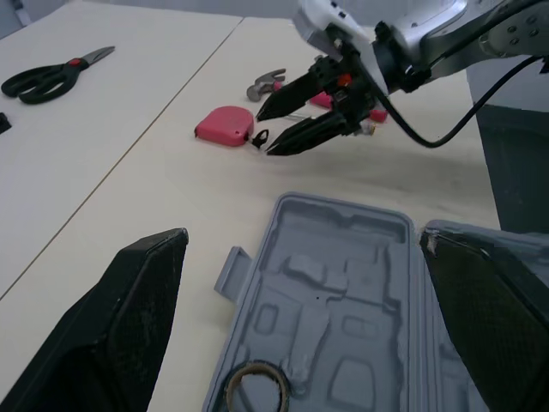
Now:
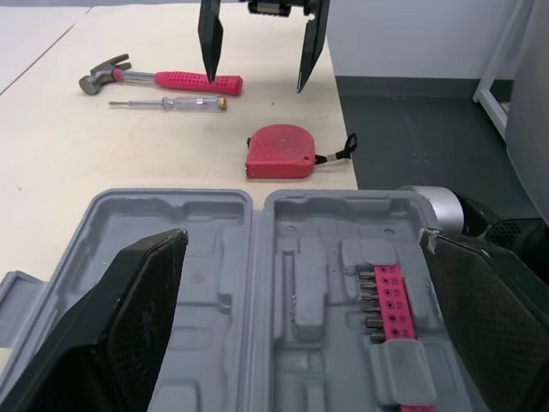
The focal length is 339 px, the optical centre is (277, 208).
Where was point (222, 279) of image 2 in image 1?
[392, 286]
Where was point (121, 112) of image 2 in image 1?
[280, 121]
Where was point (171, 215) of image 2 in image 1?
[338, 223]
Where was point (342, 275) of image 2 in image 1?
hidden
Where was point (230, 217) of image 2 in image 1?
[387, 234]
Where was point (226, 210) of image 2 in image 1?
[386, 228]
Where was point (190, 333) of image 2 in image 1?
[359, 324]
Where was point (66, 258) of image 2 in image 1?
[264, 243]
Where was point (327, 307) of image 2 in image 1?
hidden
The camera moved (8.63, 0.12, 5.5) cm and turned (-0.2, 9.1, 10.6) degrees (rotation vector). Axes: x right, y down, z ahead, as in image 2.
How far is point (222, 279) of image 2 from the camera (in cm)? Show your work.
In image 1: (392, 286)
Lens distortion: small
Corrected for the turn = (392, 286) rotated by (0.2, -9.1, -10.6) degrees = (346, 265)
Parallax in x = 346 - 222 = 124 px
Pixels from centre = 346 - 277 = 69 px
Depth = (focal length × move right - pixels from centre × move ahead) / parallax = (339 × 8.63 - 69 × 5.5) / 124 = (2925.57 - 379.5) / 124 = 2546.07 / 124 = 20.5 cm
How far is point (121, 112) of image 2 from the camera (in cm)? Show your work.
In image 1: (280, 121)
Lens distortion: small
Corrected for the turn = (280, 121) rotated by (0.2, -9.1, -10.6) degrees = (210, 124)
Parallax in x = 210 - 121 = 89 px
Pixels from centre = 210 - 277 = -67 px
Depth = (focal length × move right - pixels from centre × move ahead) / parallax = (339 × 8.63 - (-67) × 5.5) / 89 = (2925.57 - (-368.5)) / 89 = 3294.07 / 89 = 37.0 cm
